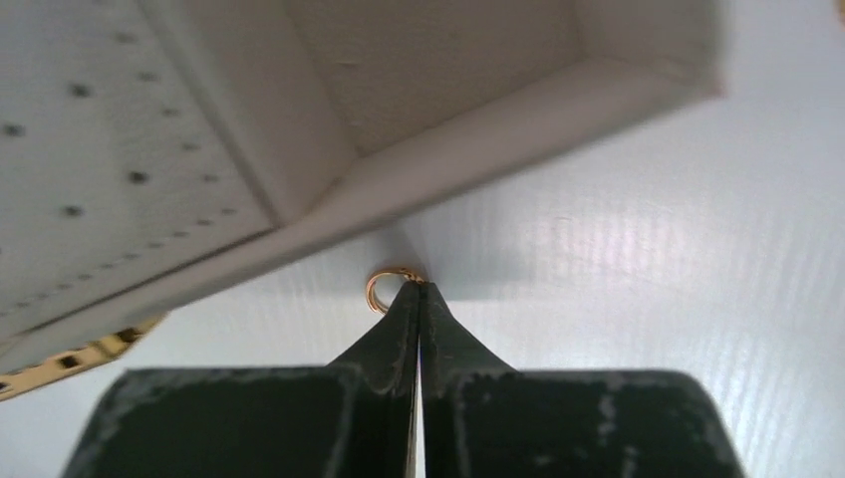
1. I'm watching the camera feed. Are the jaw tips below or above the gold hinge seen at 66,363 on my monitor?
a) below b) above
b
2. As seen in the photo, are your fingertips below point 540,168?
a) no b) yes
b
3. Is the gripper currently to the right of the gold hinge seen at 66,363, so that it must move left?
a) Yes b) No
a
